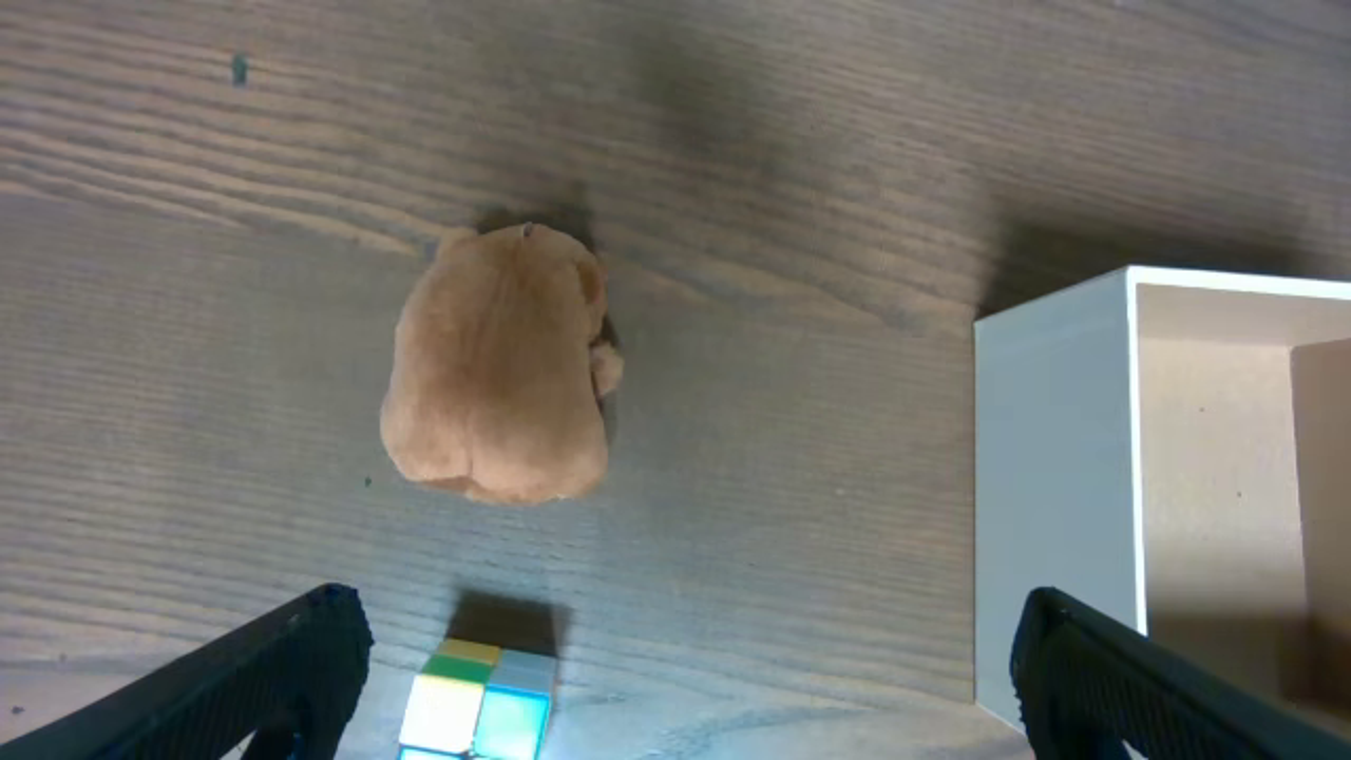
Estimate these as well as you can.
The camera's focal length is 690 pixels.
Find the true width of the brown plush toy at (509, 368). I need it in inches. 3.6
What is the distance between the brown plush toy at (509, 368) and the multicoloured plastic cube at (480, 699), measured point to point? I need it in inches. 5.0
